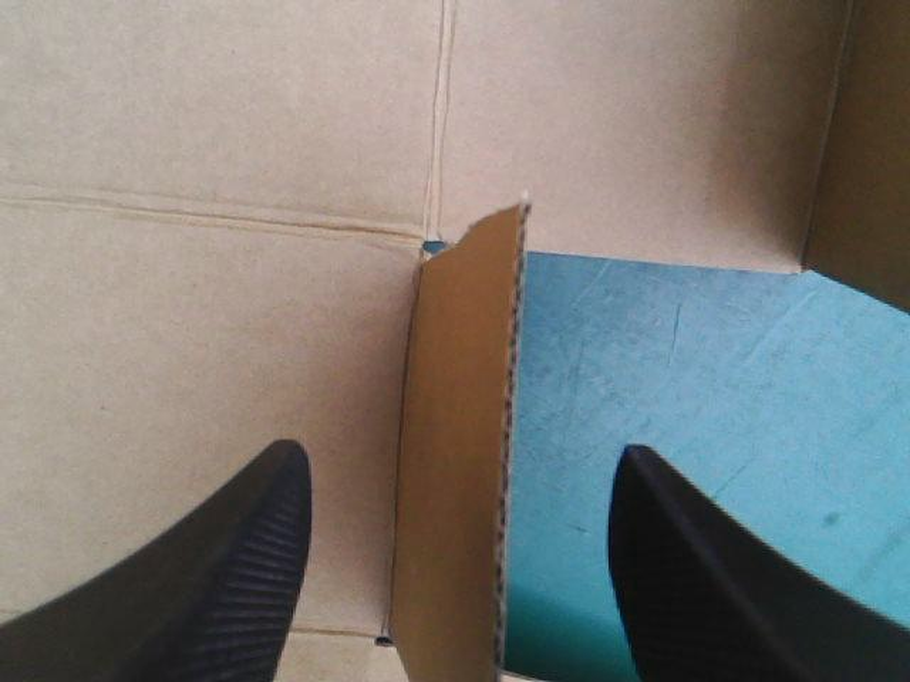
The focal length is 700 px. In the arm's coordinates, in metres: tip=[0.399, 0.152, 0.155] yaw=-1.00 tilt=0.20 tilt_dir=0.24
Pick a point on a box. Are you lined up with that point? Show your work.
Box: at (229, 176)
Where the gripper would land: (461, 492)
Error right in the picture ≈ -0.055 m
Error up in the picture ≈ 0.053 m
Picture right, in the arm's axes = (cos(yaw), sin(yaw)) = (cos(-1.00), sin(-1.00)) = (0.540, -0.841)
Picture up, in the arm's axes = (-sin(yaw), cos(yaw)) = (0.841, 0.540)
Move = error right × picture right + error up × picture up = -0.055 × (0.540, -0.841) + 0.053 × (0.841, 0.540) = (0.015, 0.075) m
Goal = tip + move = (0.399, 0.152) + (0.015, 0.075) = (0.414, 0.227) m
Length of the move = √(0.015² + 0.075²) = 0.076 m
Lined up (within 0.02 m)? 0.076 ≥ 0.02, so no
